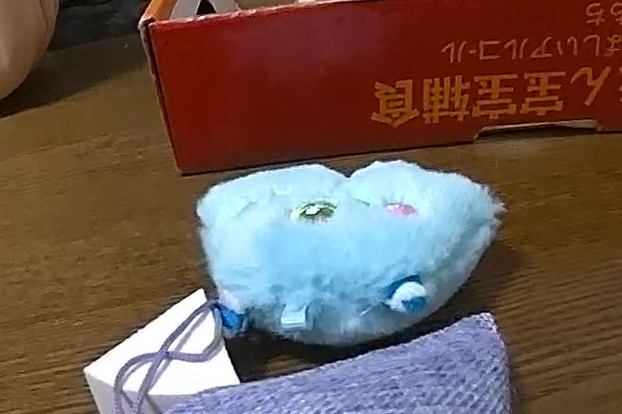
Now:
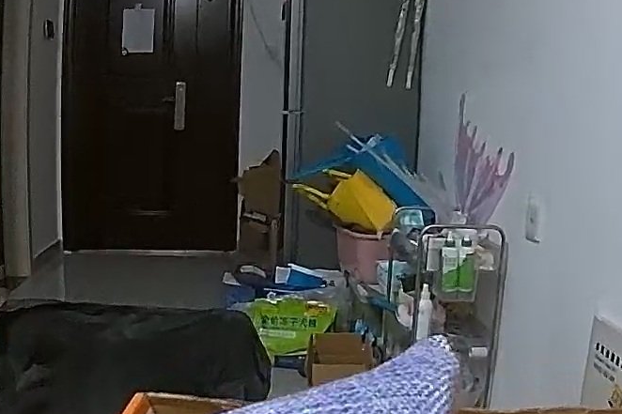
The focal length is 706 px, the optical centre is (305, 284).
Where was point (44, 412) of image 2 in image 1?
hidden
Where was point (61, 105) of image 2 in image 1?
out of view
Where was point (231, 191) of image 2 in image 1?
out of view
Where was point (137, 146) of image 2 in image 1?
out of view
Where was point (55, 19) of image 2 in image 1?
out of view
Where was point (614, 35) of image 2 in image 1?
out of view
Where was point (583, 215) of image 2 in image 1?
out of view
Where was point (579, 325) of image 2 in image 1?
out of view
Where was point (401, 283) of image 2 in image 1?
out of view
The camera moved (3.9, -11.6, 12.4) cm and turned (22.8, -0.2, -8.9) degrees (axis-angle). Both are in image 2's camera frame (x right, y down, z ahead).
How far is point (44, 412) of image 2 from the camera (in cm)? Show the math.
Match in image 1: hidden, so can't triangulate
Depth by eye ≈ 107.1 cm
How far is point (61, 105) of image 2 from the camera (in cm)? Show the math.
Match in image 1: out of view, so can't triangulate
Depth by eye ≈ 434.8 cm
